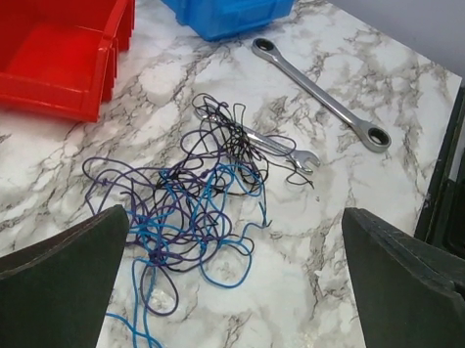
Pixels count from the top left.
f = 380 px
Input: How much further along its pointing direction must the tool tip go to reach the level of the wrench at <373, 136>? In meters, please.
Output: 0.265 meters in the pointing direction.
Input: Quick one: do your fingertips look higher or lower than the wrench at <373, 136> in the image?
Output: In the image, the fingertips appear lower than the wrench at <373, 136>.
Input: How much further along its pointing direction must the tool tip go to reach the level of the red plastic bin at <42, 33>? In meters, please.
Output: 0.315 meters in the pointing direction.
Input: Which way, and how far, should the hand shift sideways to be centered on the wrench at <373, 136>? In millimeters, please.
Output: I'd say 159 millimeters right.
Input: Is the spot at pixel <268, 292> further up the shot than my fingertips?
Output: No.
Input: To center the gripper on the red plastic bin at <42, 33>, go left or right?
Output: Left, that's it.
